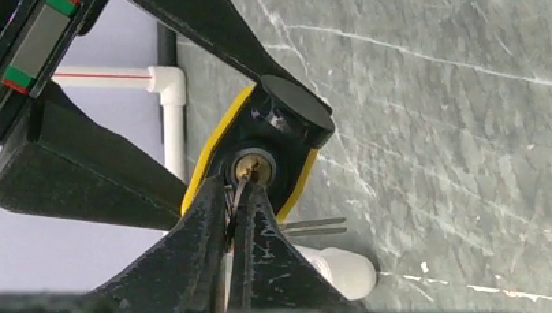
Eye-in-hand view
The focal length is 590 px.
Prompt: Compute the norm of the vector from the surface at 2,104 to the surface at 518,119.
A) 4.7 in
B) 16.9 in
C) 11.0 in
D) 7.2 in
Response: C) 11.0 in

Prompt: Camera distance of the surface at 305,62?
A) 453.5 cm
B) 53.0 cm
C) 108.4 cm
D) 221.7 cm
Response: B) 53.0 cm

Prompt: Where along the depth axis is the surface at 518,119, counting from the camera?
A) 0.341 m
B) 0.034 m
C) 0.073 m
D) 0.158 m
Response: A) 0.341 m

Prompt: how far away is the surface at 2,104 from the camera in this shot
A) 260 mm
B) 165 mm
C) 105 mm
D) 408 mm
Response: B) 165 mm

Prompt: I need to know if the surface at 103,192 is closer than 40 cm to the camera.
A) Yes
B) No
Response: A) Yes

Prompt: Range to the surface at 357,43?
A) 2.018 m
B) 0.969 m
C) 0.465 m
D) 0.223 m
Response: C) 0.465 m

